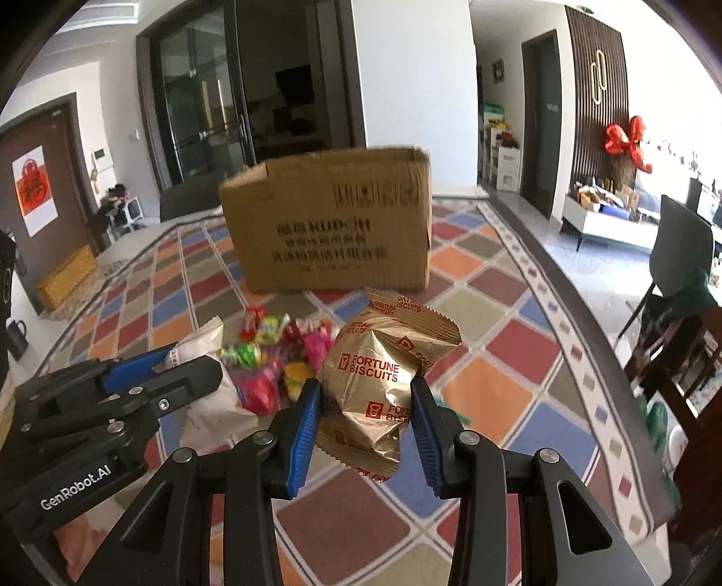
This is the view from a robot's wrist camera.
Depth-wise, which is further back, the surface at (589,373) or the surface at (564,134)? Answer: the surface at (564,134)
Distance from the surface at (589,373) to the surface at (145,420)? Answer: 12.9in
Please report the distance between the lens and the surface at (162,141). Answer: 52.4in
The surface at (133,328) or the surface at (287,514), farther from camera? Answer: the surface at (133,328)
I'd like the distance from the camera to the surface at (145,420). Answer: 2.8in
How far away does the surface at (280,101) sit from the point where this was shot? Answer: 106.2in
